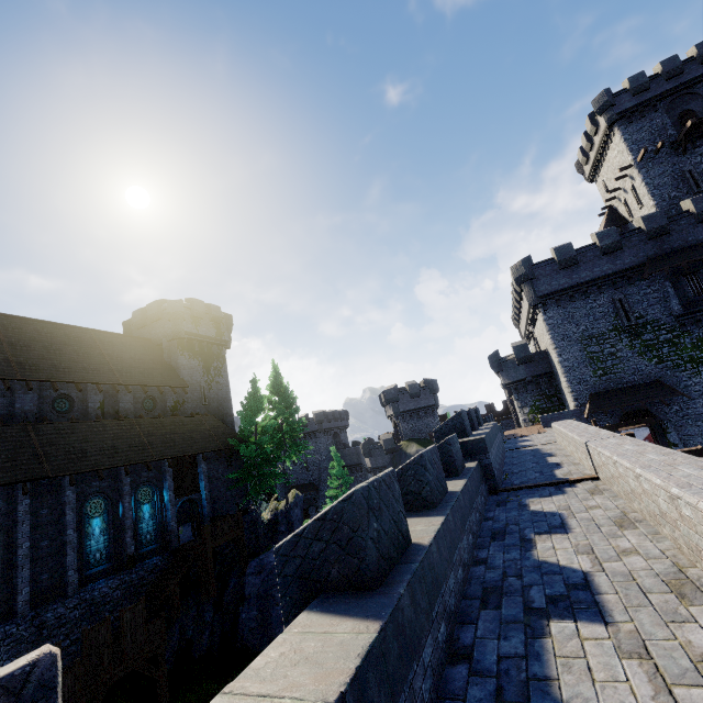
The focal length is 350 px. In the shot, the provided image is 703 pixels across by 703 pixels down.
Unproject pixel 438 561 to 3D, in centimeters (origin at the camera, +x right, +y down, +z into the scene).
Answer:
(114, 276, 461)

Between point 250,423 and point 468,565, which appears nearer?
point 468,565

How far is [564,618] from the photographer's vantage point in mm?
4160

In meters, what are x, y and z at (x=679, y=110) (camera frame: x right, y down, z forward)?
(29.66, -21.81, 31.80)

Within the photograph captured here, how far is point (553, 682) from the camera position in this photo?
327 cm

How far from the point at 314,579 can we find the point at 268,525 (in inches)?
1196

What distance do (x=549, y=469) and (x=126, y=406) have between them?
27.5 meters

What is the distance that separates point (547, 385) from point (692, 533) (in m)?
31.4

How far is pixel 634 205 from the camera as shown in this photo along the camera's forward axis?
115 feet

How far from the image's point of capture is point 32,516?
17.5m

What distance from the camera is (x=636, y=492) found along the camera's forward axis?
646 cm

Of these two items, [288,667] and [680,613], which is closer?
[288,667]

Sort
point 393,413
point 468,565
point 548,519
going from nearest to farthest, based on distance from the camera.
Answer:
point 468,565 < point 548,519 < point 393,413

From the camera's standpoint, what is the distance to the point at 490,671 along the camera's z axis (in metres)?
3.58

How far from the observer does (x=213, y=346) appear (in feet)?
119

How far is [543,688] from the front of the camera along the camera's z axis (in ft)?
10.6

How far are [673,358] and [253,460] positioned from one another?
32757 mm

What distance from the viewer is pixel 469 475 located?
345 inches

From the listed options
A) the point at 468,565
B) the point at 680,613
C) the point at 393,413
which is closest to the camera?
the point at 680,613

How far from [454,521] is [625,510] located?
13.2 ft

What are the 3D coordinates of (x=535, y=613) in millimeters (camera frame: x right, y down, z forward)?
(2304, 3281, 4402)

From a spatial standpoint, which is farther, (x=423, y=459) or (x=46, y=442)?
(x=46, y=442)

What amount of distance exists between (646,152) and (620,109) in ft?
16.3
